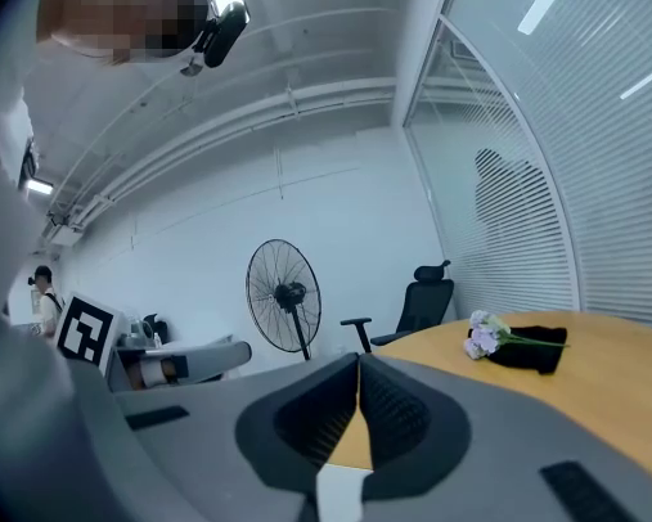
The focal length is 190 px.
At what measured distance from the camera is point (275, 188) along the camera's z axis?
200.6 cm

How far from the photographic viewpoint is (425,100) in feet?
3.633

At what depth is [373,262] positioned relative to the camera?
176.9 cm

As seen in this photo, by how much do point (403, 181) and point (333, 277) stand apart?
3.927 ft

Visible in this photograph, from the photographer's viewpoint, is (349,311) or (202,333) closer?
(349,311)

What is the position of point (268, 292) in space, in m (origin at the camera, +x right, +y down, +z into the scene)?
(-0.414, 0.223, 1.373)

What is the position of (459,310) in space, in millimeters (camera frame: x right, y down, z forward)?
(1128, 442, 1377)

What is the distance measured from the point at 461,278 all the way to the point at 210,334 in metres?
2.578

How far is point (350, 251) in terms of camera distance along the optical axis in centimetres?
181.8

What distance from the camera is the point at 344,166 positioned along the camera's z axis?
74.98 inches

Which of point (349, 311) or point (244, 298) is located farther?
point (244, 298)

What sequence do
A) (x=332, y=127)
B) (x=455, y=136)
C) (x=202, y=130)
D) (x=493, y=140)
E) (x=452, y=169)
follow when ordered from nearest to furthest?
(x=493, y=140), (x=455, y=136), (x=452, y=169), (x=202, y=130), (x=332, y=127)

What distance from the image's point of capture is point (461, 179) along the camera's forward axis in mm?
999

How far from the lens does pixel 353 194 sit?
1.857m

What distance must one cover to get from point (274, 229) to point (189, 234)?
44.36 inches

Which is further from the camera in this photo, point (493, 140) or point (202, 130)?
point (202, 130)

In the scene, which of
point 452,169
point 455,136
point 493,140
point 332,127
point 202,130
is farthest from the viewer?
point 332,127

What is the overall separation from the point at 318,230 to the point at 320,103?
1282 mm

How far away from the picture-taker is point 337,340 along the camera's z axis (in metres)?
1.808

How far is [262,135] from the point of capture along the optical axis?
2.099 m

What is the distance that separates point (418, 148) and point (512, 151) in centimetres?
110.9

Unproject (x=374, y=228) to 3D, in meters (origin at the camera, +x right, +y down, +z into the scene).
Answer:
(0.464, -0.317, 1.787)

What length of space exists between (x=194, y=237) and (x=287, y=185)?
4.113 ft
